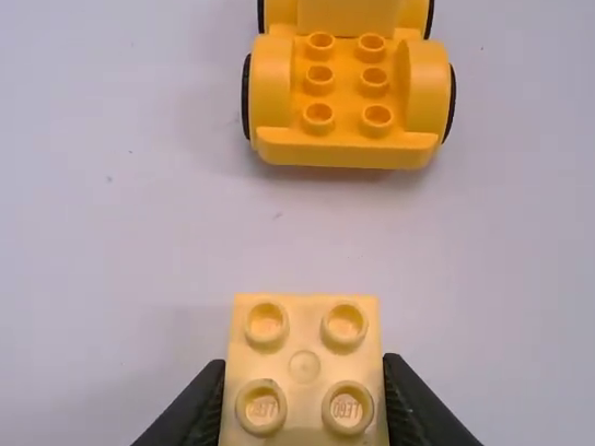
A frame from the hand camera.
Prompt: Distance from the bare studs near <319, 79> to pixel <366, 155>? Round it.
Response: 1in

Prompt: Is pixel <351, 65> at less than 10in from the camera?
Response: yes

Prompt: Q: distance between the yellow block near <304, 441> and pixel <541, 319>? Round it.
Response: 3in

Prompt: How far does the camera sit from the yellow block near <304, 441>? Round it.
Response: 3in

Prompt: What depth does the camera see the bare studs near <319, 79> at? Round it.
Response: 5in

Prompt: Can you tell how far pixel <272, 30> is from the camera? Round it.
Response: 6in

